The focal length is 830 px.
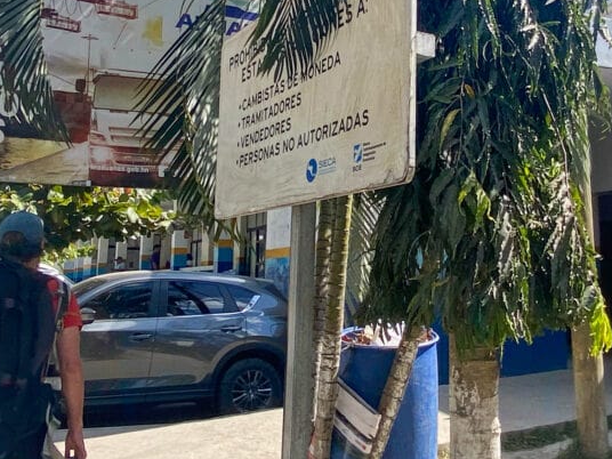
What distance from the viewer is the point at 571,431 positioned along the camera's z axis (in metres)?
7.20

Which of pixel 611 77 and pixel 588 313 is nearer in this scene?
pixel 588 313

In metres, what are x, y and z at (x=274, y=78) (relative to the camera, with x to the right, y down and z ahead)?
(-0.12, -0.56, 3.06)

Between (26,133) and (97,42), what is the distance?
95 centimetres

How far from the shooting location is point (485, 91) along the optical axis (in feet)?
9.74

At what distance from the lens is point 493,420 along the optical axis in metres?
3.27

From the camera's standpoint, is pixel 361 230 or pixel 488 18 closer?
pixel 488 18

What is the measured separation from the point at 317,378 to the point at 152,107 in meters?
1.78

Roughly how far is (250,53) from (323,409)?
2.30 metres

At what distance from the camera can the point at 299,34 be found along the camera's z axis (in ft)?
9.38

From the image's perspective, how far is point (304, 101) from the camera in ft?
9.32

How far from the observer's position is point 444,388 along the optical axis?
31.1 ft

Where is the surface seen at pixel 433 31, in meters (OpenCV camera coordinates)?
(0.47, -0.73, 3.04)

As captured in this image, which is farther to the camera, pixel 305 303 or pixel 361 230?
pixel 361 230

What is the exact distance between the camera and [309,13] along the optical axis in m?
2.84

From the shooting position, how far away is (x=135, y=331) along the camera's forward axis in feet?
28.3

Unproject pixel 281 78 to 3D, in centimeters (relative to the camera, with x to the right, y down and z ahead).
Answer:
(-9, -55, 302)

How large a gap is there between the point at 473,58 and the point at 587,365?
388 cm

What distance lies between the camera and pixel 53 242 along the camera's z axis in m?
10.9

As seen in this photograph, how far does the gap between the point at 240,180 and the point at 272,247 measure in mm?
9160

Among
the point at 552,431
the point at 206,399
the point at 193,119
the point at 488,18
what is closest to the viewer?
the point at 488,18

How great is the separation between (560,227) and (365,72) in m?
1.04

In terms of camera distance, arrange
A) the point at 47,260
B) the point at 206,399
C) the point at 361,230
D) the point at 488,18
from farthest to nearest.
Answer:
the point at 47,260
the point at 206,399
the point at 361,230
the point at 488,18
